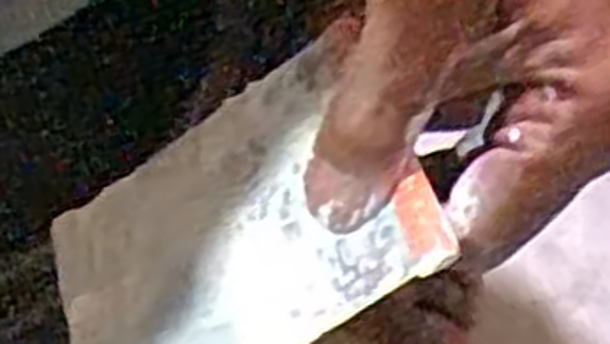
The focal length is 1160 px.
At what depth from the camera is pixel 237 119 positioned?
29.9 centimetres

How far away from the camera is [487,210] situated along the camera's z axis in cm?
25.1

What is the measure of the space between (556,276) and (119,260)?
33.3 centimetres

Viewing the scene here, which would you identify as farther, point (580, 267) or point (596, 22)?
point (580, 267)

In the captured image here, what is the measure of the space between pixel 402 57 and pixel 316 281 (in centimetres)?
5.4

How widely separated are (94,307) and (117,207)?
0.028 m

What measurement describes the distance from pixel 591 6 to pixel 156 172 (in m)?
0.123

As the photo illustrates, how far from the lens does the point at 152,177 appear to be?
0.308 meters

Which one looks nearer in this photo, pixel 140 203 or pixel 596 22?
pixel 596 22

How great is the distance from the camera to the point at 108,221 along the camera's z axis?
309 millimetres

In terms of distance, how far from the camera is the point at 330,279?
26.0 centimetres

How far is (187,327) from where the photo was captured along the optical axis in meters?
0.277

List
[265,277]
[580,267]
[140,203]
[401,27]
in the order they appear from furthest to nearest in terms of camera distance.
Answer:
[580,267]
[140,203]
[265,277]
[401,27]

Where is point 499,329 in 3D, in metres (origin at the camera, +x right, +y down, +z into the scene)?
(0.095, 0.076, 0.558)

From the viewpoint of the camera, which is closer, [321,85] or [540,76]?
[540,76]

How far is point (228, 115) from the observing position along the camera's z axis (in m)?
0.301

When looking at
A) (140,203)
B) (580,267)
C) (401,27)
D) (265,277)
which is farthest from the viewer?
(580,267)

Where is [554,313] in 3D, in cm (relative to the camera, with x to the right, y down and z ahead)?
(12.5, 7.1, 57.4)

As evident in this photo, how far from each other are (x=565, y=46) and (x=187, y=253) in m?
0.107

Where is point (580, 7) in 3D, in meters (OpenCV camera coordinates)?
(0.059, -0.035, 0.249)

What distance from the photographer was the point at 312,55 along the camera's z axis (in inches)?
11.69

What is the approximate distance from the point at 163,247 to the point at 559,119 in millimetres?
107

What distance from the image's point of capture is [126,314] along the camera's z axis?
0.292 metres
